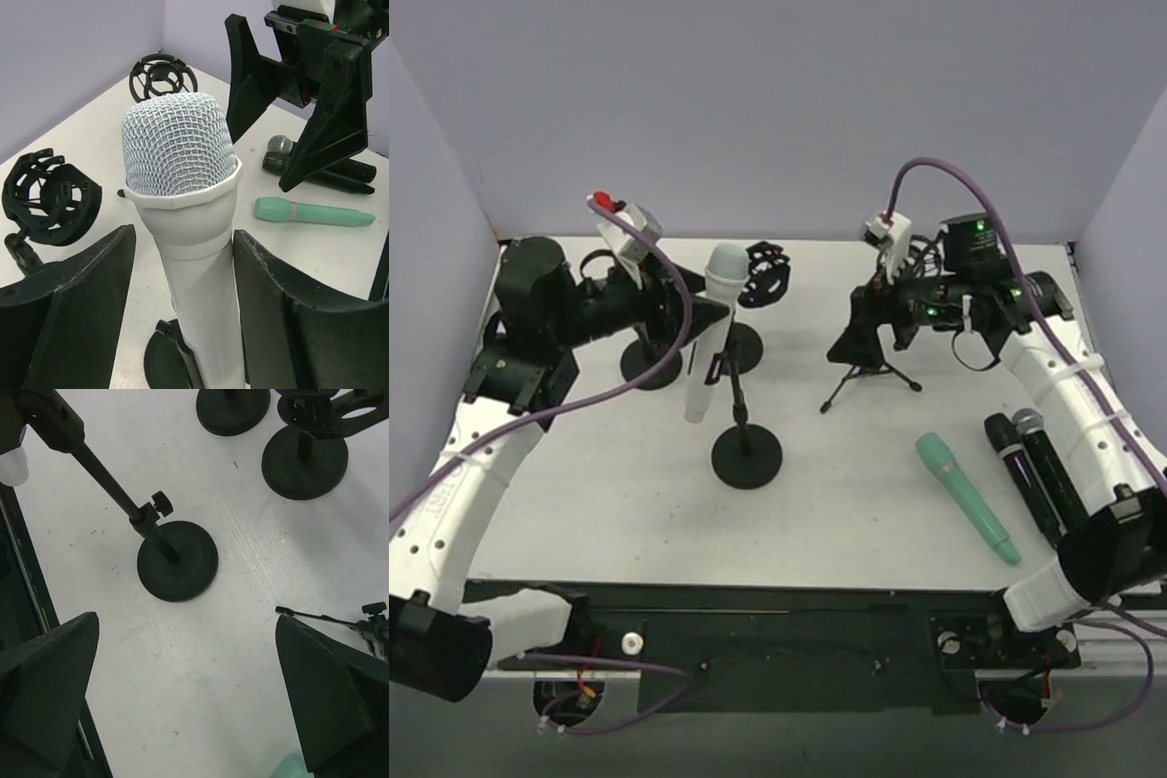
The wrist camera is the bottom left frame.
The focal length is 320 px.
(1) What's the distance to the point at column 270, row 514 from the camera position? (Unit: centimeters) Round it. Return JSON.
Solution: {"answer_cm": 43}
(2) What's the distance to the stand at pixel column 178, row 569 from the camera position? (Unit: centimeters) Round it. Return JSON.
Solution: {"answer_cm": 44}
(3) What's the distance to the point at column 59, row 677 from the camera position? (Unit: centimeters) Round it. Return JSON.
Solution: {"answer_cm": 11}
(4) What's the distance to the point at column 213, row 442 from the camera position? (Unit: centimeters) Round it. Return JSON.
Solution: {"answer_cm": 47}
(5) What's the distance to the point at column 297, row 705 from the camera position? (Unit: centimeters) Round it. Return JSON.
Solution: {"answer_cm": 12}
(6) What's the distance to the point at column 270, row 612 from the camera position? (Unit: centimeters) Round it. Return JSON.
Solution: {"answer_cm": 41}
